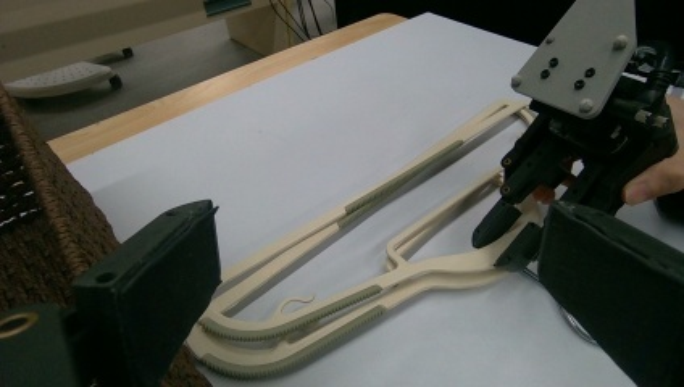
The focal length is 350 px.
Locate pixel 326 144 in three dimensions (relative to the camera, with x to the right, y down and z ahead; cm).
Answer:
(-1.7, -5.3, 38.0)

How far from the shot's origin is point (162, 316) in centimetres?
6.9

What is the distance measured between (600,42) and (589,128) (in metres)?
0.055

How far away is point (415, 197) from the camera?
12.73 inches

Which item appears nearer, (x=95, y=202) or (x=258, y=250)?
(x=258, y=250)

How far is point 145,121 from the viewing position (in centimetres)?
44.5

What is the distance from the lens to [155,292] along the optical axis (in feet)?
0.217

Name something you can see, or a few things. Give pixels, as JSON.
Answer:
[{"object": "hangers", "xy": [420, 268]}]

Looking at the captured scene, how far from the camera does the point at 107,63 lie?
1839 millimetres

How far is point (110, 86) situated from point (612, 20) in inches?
79.15

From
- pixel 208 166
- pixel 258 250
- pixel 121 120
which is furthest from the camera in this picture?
pixel 121 120

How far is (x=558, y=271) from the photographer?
0.085 metres

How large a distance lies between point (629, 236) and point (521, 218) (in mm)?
214

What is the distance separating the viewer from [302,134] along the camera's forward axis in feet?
1.290

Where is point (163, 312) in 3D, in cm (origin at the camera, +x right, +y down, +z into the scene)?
(-3.6, 2.4, 6.9)

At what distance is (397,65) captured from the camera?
50.4 centimetres

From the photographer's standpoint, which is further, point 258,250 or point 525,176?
point 258,250

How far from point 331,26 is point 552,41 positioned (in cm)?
192.7
